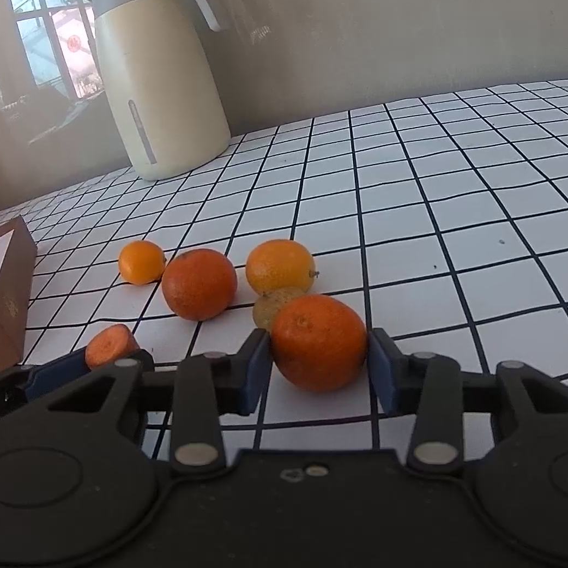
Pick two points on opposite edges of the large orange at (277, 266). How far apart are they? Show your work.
True span ≈ 3.6 cm
Edge pixels: (245, 269), (314, 263)
Span in the image = √((314 − 245)² + (269 − 263)²) = 69 px
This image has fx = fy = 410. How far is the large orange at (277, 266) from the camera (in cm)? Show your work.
Depth = focal length × true span ÷ span in the image = 410 × 3.6 ÷ 69 = 21.4 cm
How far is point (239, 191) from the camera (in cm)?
36.9
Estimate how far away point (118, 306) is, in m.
0.254
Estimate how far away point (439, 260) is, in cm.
21.8
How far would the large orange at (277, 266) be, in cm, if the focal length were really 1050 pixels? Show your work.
Depth = focal length × true span ÷ span in the image = 1050 × 3.6 ÷ 69 = 54.8 cm
